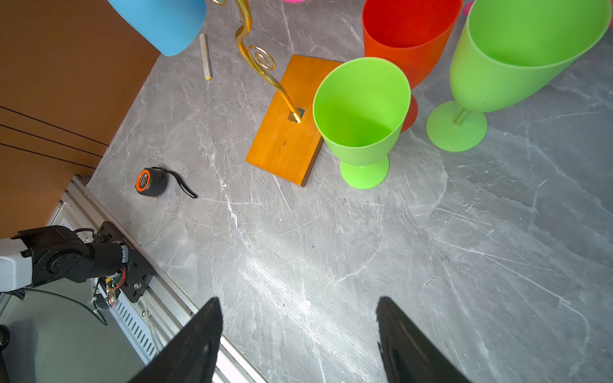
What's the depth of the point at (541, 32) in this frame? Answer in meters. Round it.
0.19 m
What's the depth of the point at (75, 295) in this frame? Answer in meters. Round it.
0.49 m
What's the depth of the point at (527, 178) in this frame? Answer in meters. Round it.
0.27 m
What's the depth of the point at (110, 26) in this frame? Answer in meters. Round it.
0.53 m
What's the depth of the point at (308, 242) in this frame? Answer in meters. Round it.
0.34 m
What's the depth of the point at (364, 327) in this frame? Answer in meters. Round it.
0.29 m
